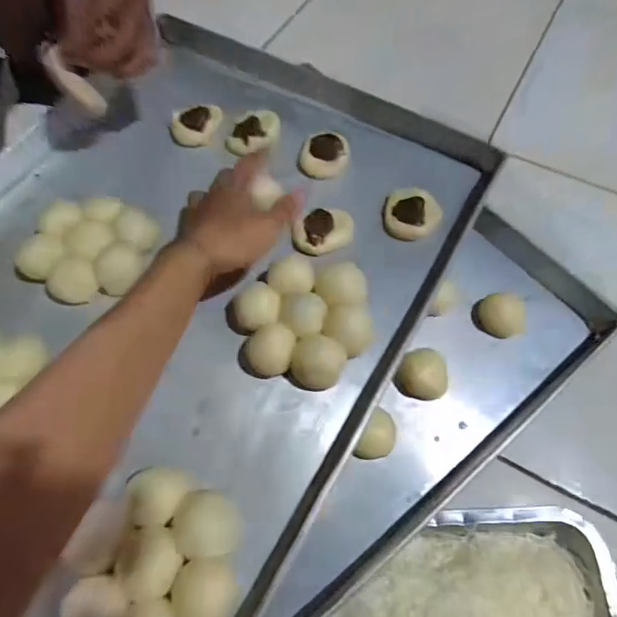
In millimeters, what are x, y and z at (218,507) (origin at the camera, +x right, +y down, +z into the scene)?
(-64, 141, 326)

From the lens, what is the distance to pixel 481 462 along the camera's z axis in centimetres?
35.6

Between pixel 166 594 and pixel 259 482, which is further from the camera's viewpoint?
pixel 259 482

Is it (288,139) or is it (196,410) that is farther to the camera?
(288,139)

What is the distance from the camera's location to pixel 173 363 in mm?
387

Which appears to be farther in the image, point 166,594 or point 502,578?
point 502,578

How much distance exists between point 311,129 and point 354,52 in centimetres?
30.0

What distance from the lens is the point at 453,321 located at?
0.440m

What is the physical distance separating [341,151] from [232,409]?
0.277m

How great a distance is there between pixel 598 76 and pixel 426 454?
85.5 centimetres

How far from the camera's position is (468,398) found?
16.40 inches

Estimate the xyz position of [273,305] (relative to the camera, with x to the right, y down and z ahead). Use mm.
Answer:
(-30, -2, 391)

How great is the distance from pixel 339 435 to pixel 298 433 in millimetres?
33

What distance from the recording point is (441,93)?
71.1 cm

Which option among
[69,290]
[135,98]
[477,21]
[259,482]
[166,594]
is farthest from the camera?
[477,21]

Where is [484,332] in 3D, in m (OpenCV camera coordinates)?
(0.164, 0.022, 0.431)

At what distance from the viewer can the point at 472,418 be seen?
41.0 centimetres

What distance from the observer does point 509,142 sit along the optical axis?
1.027 meters

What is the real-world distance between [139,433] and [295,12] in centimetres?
66.4

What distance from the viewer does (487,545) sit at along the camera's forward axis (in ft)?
1.305

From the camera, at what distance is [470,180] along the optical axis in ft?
1.524

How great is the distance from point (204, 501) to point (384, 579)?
0.556 feet

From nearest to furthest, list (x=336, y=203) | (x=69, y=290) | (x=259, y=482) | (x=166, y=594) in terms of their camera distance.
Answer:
(x=166, y=594) < (x=259, y=482) < (x=69, y=290) < (x=336, y=203)
